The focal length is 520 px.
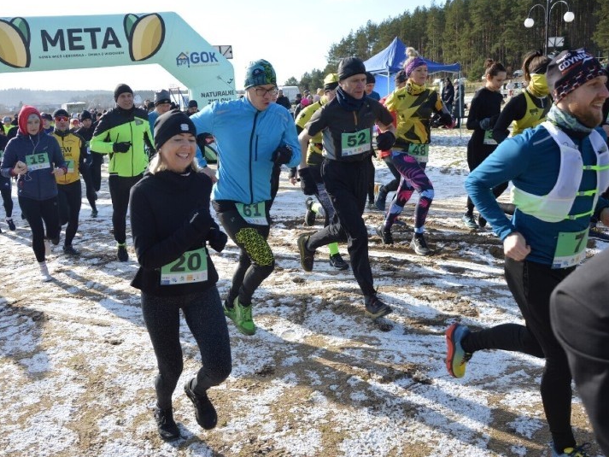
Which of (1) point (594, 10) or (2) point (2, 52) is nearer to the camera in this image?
(2) point (2, 52)

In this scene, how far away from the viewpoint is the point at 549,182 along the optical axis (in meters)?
2.46

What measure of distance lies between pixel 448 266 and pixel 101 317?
3705mm

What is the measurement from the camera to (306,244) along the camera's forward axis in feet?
18.0

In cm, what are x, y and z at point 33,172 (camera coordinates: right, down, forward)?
(-324, -67, 614)

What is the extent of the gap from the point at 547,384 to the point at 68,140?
7.34 meters

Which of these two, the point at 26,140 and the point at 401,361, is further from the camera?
the point at 26,140

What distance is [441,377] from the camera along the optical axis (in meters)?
3.60

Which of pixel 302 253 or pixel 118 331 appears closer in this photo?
pixel 118 331

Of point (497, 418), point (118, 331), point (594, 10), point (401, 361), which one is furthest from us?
point (594, 10)

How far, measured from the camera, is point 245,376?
12.4ft

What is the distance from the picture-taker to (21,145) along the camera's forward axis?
20.4ft

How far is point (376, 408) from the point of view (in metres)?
3.26

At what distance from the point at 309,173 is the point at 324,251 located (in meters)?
1.34

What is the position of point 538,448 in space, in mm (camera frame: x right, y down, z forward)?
(1264, 1191, 2818)

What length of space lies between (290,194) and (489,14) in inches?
2518

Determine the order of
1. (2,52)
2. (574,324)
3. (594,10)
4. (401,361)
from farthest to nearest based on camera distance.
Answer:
(594,10) → (2,52) → (401,361) → (574,324)

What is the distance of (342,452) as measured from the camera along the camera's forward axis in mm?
2884

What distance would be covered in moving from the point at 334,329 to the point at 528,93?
3611mm

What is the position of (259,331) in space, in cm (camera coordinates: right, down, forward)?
(-40, 90, 451)

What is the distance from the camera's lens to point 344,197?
4659 millimetres

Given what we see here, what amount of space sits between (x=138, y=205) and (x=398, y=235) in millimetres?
5014

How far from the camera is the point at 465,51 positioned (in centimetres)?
6739
